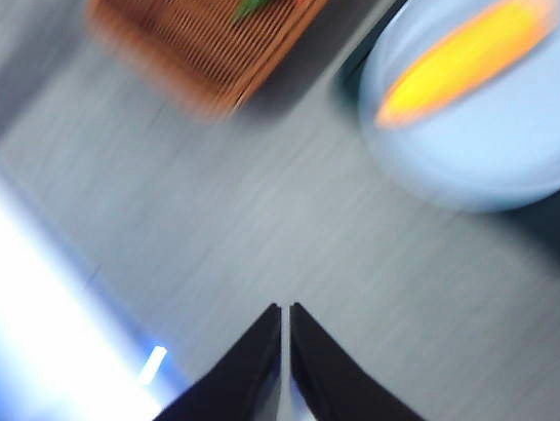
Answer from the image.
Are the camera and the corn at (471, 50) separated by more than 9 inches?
yes
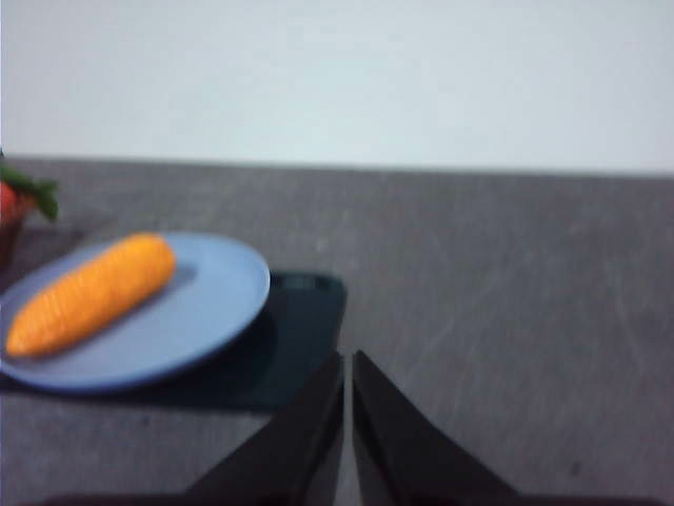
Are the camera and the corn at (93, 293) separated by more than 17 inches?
no
